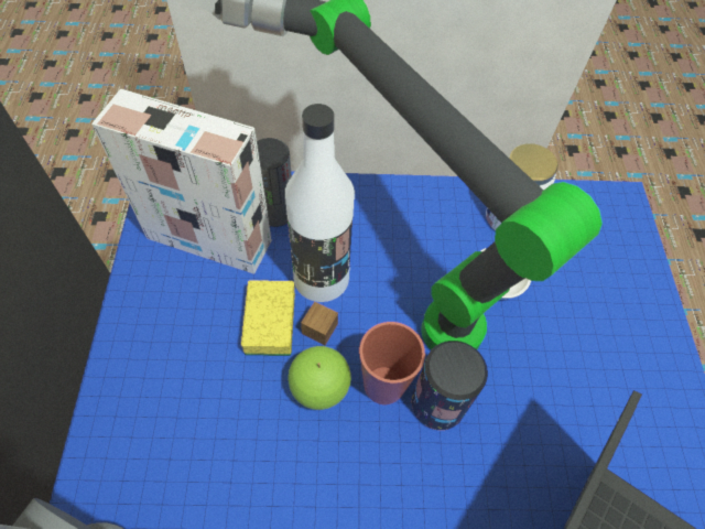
- Next: the sponge @ (269, 319) or the bottle @ (320, 212), which is closer to the camera?
= bottle
- the depth at the box @ (188, 177)? (in inches)
= 25.3
- How far away does the can @ (448, 385) sit from the point where this was shot? (in inches)
= 23.1
- What's the range from the camera to the surface at (262, 108)? (in inches)
= 49.2
- For this image, determine the depth of the surface at (243, 333). (in inches)
= 27.7
- what is distance of the surface at (545, 173) to the camera
(in inches)
= 28.7
- Estimate depth: the surface at (324, 230). (in inches)
= 24.7
